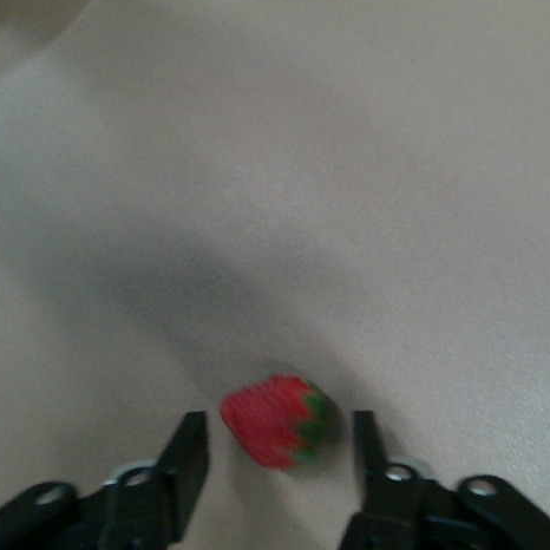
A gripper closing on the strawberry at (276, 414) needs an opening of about 3.2 cm.
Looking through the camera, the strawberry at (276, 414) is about 15.3 cm away.
